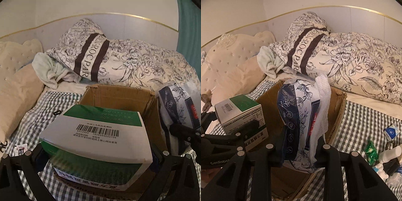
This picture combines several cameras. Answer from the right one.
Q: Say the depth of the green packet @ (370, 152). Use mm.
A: 201 mm
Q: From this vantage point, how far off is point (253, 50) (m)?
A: 1.131 m
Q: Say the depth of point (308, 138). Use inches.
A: 3.7 in
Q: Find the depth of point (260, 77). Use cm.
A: 62.0 cm
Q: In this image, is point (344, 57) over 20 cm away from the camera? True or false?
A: True
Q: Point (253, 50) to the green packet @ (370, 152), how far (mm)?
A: 1569 mm
